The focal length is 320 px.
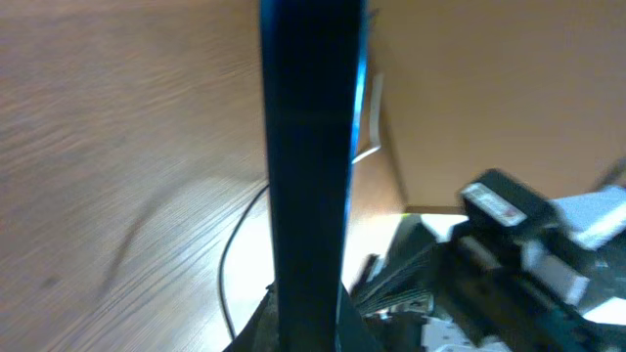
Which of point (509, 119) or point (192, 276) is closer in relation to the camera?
point (192, 276)

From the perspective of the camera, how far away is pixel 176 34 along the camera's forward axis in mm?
374

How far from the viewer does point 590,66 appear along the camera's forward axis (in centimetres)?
68.3

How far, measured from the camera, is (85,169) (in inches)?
11.05

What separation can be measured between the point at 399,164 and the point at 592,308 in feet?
2.721

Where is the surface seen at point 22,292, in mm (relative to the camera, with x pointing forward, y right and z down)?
(238, -221, 88)

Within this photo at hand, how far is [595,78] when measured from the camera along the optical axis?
0.688 meters

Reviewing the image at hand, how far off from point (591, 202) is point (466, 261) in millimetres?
81

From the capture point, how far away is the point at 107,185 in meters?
0.295

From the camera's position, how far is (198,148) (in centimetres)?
38.3

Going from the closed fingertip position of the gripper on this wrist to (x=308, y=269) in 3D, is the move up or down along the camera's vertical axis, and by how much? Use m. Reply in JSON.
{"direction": "up", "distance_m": 0.017}

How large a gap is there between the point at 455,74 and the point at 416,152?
0.794 ft

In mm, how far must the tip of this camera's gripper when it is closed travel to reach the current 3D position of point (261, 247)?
378

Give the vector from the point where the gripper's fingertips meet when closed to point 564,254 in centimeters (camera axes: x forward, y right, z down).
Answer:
(7.3, 13.6, 0.8)

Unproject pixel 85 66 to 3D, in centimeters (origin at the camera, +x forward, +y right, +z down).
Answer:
(28.9, -21.0, -10.1)

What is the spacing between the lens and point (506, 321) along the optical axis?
18.4 cm

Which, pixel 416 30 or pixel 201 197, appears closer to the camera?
pixel 201 197

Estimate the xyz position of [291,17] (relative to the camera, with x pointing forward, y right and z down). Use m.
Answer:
(0.039, -0.003, -0.020)

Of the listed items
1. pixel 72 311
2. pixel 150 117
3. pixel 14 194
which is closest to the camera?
pixel 14 194

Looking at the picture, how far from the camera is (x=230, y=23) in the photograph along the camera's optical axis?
17.73 inches

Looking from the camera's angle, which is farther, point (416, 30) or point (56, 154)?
point (416, 30)

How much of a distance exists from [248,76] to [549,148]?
0.758 meters

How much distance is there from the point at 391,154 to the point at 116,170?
798 mm

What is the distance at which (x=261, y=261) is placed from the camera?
0.457 meters

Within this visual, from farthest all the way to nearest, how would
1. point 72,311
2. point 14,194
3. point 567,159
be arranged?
point 567,159, point 72,311, point 14,194

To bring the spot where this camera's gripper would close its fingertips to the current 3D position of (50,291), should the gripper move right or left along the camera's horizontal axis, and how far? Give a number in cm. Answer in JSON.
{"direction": "left", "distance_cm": 21.0}

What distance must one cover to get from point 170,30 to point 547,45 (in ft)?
2.537
